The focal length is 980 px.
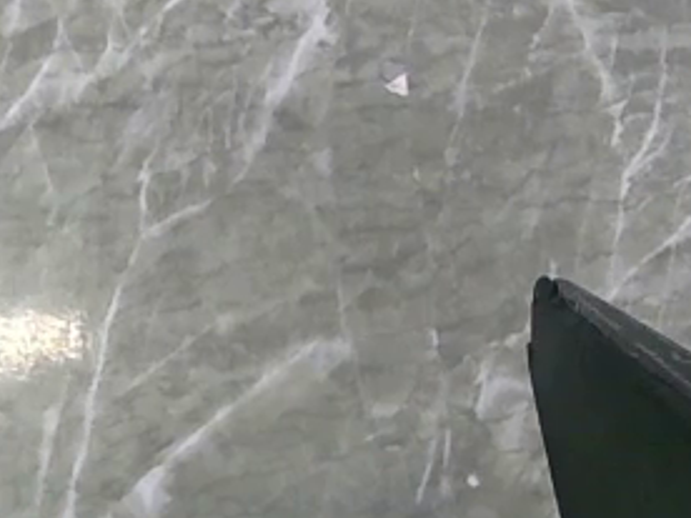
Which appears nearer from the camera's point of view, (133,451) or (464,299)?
(133,451)

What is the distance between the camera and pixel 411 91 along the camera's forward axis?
1.328ft

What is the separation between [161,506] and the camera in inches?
14.02

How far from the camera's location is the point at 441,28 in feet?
1.354

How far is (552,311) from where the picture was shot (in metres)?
0.140

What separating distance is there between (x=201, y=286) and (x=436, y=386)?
0.098 meters

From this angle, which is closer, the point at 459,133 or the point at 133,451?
the point at 133,451

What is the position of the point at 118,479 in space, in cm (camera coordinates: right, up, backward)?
(-8.2, -7.9, -35.4)

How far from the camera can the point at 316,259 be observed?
38.4 centimetres

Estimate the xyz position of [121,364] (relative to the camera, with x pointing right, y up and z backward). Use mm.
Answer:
(-83, -38, -361)

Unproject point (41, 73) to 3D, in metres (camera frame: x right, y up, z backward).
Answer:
(-0.119, 0.072, -0.372)

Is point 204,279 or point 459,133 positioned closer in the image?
point 204,279

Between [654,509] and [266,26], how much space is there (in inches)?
12.69

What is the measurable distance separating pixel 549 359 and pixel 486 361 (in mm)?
253

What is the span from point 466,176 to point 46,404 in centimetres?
18.7

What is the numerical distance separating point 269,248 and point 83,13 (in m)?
0.120

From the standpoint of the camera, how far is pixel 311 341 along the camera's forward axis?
378mm

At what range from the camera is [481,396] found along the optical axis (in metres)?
0.389

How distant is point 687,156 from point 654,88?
3.2 cm

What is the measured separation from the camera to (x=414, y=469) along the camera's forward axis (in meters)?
0.379

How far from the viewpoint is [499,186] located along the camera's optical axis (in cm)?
40.6
